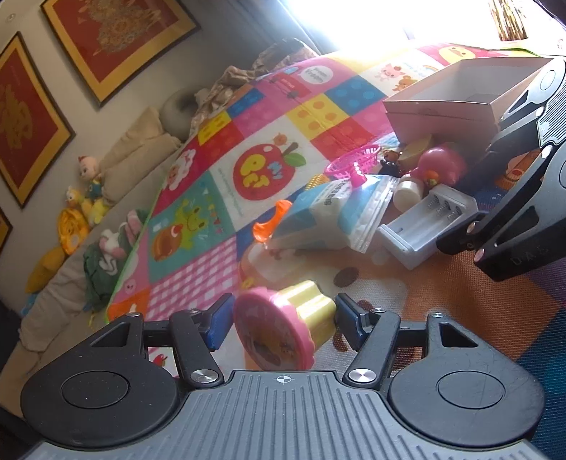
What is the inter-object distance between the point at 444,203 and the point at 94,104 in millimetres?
1628

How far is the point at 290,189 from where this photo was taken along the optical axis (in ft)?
1.497

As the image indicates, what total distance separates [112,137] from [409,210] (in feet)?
4.953

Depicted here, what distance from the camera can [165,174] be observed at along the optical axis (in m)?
1.126

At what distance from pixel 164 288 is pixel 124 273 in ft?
0.508

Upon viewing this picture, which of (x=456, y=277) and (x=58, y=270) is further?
(x=58, y=270)

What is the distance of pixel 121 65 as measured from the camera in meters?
1.050

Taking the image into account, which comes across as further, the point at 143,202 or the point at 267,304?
the point at 143,202

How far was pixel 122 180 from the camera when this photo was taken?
3.667ft

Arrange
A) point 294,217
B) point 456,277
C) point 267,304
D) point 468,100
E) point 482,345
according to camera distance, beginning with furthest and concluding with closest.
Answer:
point 468,100 > point 294,217 > point 456,277 > point 267,304 > point 482,345

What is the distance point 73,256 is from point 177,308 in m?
1.331

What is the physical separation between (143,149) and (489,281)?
53.40 inches

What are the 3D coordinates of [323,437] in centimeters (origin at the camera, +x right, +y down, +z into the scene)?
(0.8, 4.0, 4.0)

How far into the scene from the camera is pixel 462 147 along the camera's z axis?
209mm

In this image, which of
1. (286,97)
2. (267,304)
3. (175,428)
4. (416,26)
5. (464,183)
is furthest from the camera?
(416,26)

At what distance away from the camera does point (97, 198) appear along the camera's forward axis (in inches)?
46.73

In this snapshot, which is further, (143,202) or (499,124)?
(143,202)

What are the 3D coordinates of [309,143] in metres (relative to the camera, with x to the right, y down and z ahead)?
(0.051, -0.164, 0.494)

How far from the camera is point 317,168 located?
459 millimetres

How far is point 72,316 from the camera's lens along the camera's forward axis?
3.948 ft

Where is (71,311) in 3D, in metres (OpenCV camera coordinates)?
(-1.285, 0.492, 1.199)

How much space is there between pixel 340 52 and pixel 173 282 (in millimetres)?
678

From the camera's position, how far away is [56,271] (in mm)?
1173
